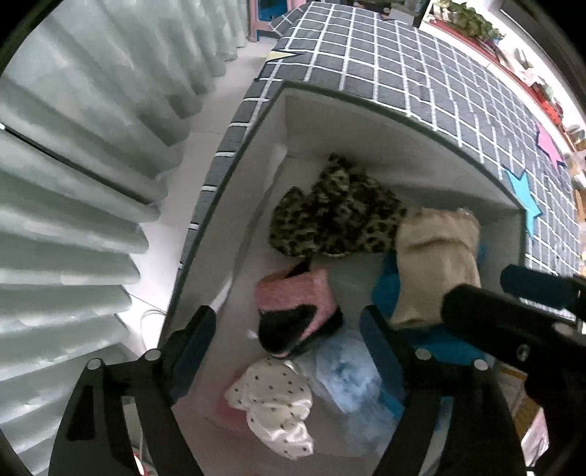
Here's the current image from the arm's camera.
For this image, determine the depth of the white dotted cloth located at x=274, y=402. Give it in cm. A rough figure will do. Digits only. 12
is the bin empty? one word No
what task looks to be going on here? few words Picking or placing fabric items in a bin
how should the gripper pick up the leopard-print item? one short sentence Pinch a raised fold of the fabric gently and lift it straight up.
